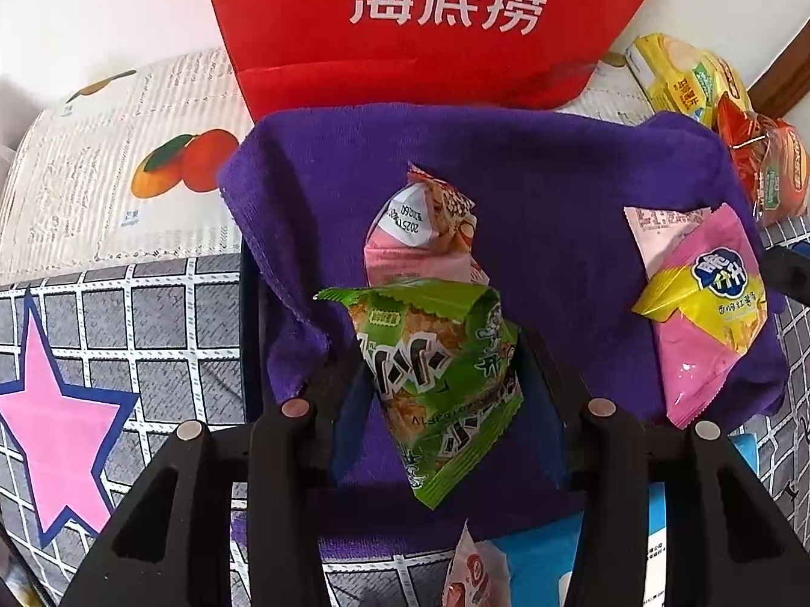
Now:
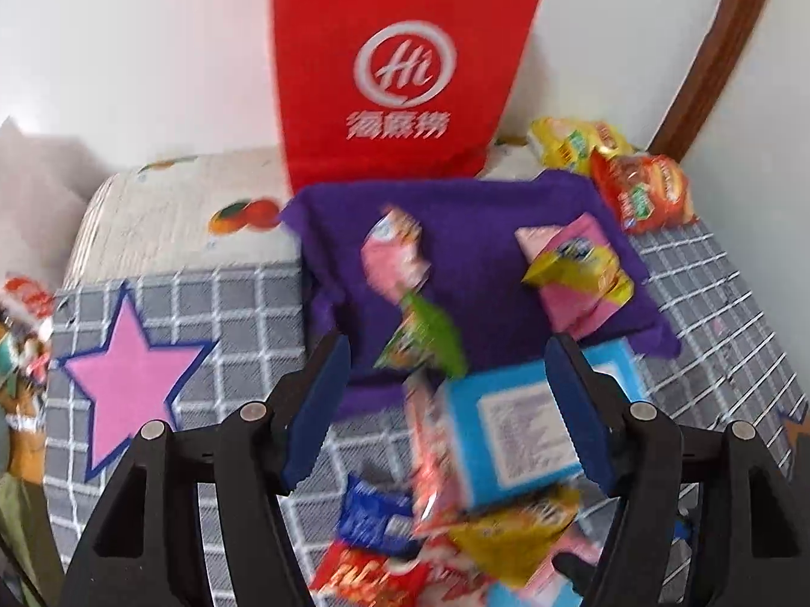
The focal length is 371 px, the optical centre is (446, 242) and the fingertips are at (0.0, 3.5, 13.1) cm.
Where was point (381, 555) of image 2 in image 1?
out of view
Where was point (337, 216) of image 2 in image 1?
[321, 168]
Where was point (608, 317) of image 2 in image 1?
[731, 369]
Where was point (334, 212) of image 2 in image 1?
[316, 161]
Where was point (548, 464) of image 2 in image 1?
out of view
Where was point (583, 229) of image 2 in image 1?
[728, 236]
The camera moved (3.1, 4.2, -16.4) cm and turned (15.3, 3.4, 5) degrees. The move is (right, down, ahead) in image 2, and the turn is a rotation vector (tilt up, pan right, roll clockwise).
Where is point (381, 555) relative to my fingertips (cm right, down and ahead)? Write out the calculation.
Match in image 1: out of view, so can't triangulate
Estimated depth ≈ 17.8 cm
Right of the camera ≈ -4.4 cm
Down from the camera ≈ 20.9 cm
Offset = (right, down, depth) - fingertips = (-4.4, 20.9, 17.8) - (0.0, 3.5, 13.1) = (-4.4, 17.4, 4.7) cm
Between the fingers? no
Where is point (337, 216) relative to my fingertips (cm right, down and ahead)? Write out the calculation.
Match in image 1: (321, 168)
Lens distortion: small
Corrected for the turn = (321, 168) rotated by (-15.3, -3.4, -5) degrees = (296, 280)
Parallax in y = 280 - 216 = 64 px
Pixels from centre = 280 - 242 = 38 px
Depth = (focal length × move down - pixels from centre × move ahead) / parallax = (371 × 4.2 - 38 × (-16.4)) / 64 = (1558.2 - (-623.2)) / 64 = 2181.4 / 64 = 34.1 cm
Right of the camera ≈ -10.4 cm
Down from the camera ≈ -2.5 cm
Offset = (right, down, depth) - fingertips = (-10.4, -2.5, 34.1) - (0.0, 3.5, 13.1) = (-10.4, -6.0, 21.0) cm
Between the fingers? no
